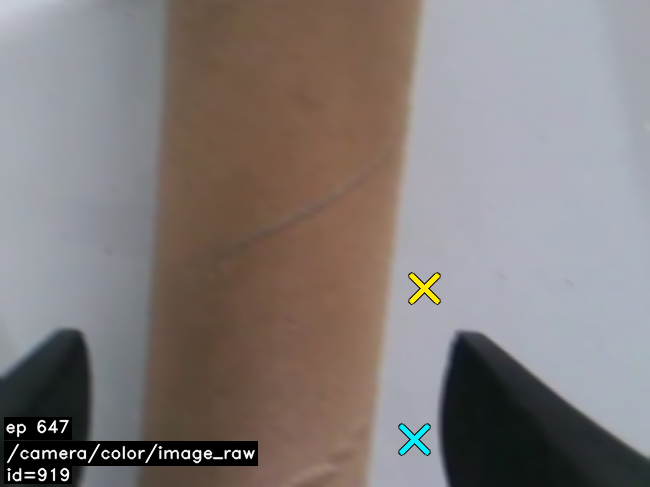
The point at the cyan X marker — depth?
19.0 centimeters, roughly.
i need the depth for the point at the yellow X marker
18.2 centimeters.
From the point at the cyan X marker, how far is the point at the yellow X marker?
3.9 centimeters
